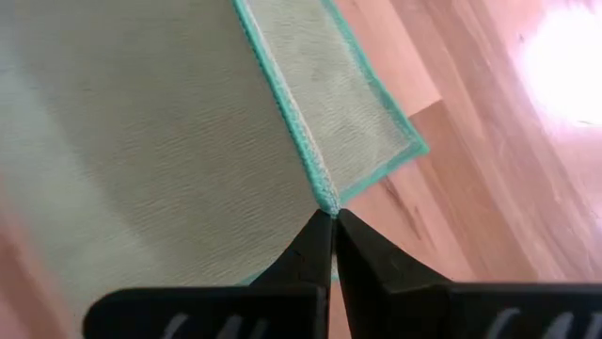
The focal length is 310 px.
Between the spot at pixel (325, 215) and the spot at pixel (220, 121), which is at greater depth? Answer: spot at pixel (220, 121)
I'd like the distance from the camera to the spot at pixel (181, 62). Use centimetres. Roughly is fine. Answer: 15
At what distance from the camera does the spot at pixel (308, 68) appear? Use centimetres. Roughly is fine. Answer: 16
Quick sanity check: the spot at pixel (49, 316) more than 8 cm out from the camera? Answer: Yes
